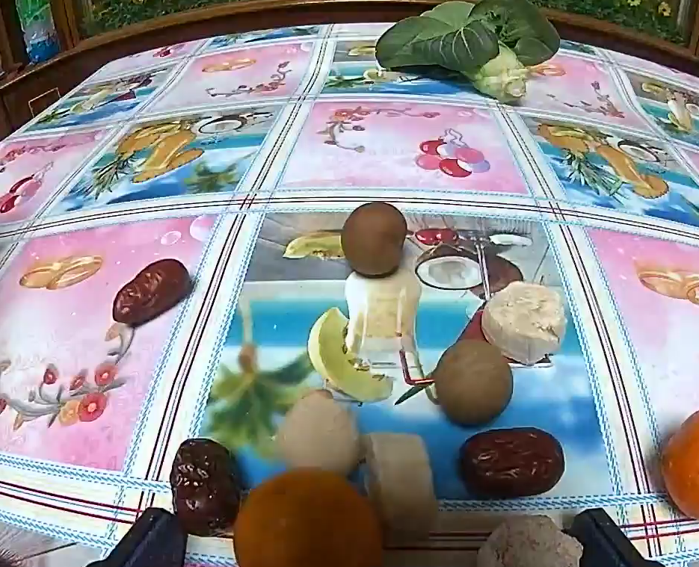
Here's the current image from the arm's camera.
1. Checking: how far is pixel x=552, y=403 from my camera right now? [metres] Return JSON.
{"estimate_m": 0.13}
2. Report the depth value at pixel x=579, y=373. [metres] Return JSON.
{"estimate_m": 0.14}
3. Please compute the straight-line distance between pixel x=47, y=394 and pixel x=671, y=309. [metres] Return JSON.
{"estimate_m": 0.25}
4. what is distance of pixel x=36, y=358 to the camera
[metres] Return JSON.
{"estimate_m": 0.15}
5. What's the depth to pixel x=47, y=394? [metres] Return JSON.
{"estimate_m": 0.14}
